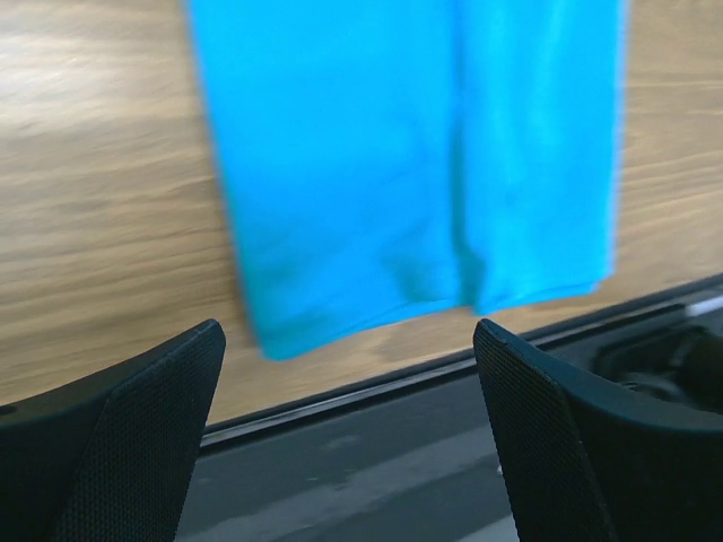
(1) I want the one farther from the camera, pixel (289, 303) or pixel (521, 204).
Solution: pixel (521, 204)
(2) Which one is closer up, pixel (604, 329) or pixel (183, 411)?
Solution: pixel (183, 411)
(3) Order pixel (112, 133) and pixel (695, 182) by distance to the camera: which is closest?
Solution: pixel (112, 133)
